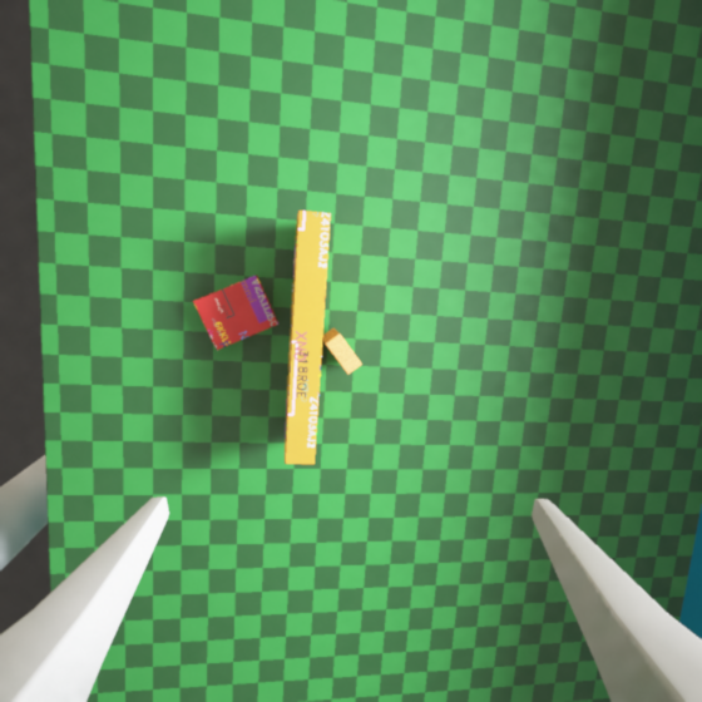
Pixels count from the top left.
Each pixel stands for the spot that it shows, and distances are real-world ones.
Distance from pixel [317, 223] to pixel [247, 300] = 0.130 metres
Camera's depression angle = 78 deg
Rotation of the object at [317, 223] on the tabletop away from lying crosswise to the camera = 86 deg
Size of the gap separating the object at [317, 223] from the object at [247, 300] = 0.014 metres
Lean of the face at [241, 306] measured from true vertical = 90 deg
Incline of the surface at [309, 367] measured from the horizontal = 0 deg
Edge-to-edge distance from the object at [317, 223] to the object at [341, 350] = 0.007 metres
